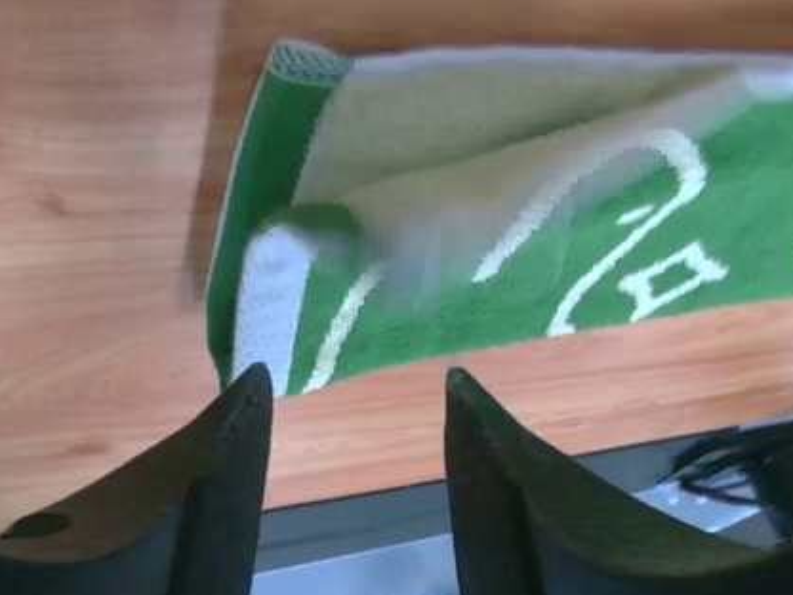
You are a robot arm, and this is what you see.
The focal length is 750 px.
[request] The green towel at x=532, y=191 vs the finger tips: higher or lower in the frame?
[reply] Higher
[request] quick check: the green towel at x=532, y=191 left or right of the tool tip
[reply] Right
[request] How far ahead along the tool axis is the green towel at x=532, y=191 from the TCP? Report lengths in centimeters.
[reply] 5.7cm
